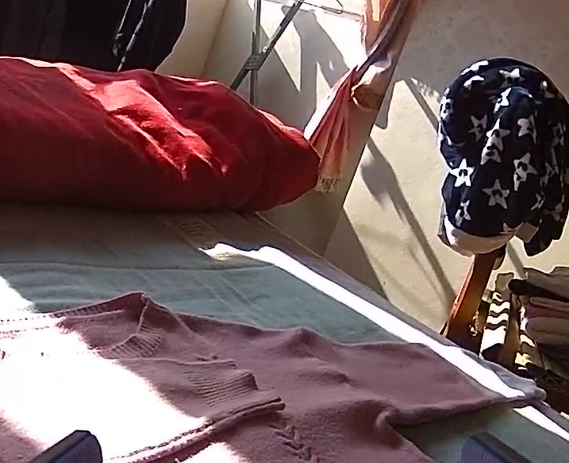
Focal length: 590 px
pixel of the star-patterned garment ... (x=508, y=159)
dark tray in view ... false
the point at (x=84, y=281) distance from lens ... 22 in
